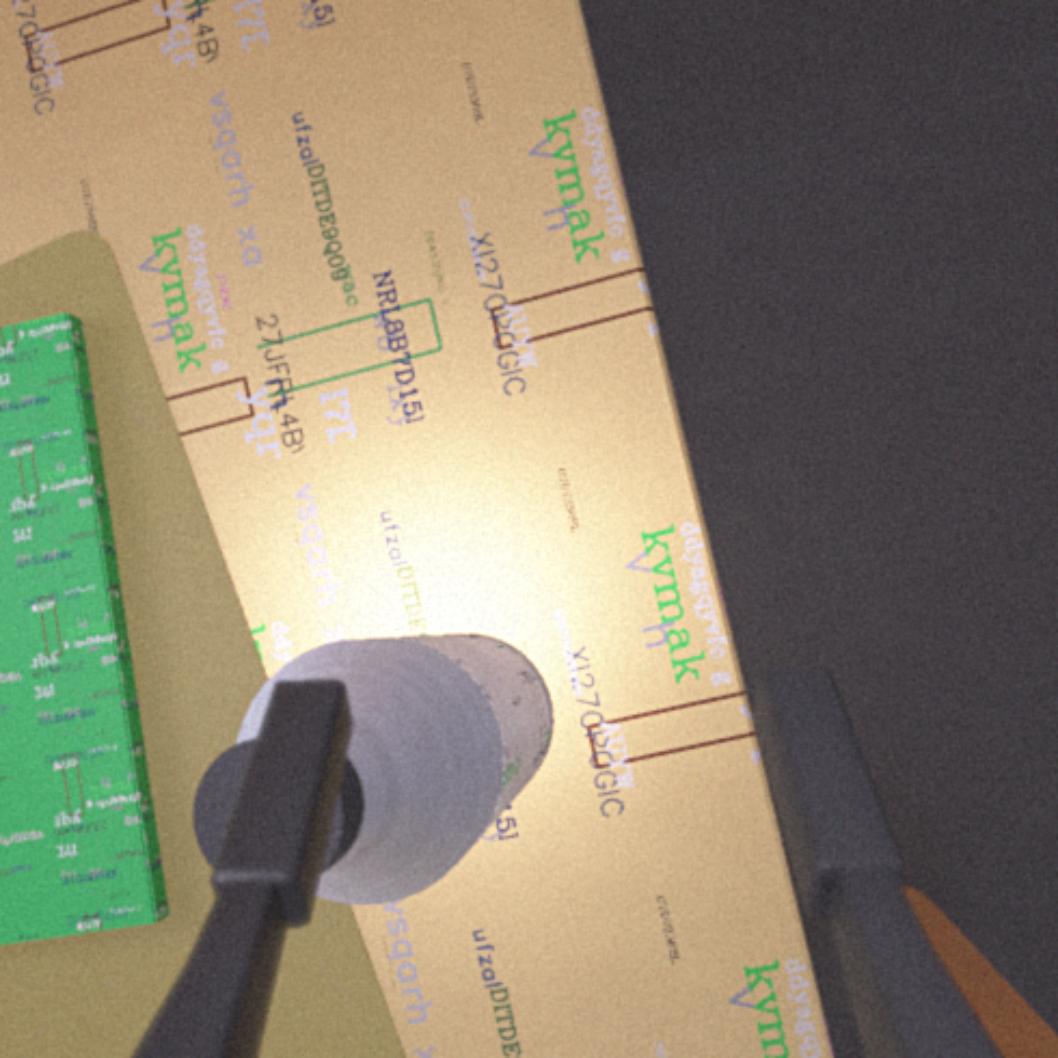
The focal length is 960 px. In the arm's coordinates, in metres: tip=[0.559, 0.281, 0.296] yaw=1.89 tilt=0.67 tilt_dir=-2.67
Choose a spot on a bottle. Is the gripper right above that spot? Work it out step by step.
Bottle: pixel (407, 756)
Where the gripper would land, going straight down: (631, 646)
Gap right in the image ≈ -0.044 m
Gap up in the image ≈ -0.019 m
Image right, in the arm's axes = (cos(yaw), sin(yaw)) = (cos(1.89), sin(1.89)) = (-0.314, 0.949)
Image up, in the arm's axes = (-sin(yaw), cos(yaw)) = (-0.949, -0.314)
Move = gap right · image right + gap up · image up = -0.044 · (-0.314, 0.949) + (-0.019) · (-0.949, -0.314) = (0.032, -0.036) m
New position = tip + move = (0.559, 0.281) + (0.032, -0.036) = (0.591, 0.245) m
Distance to move = √(0.032² + (-0.036)²) = 0.048 m
Lined up (within 0.02 m)? 0.048 ≥ 0.02, so no
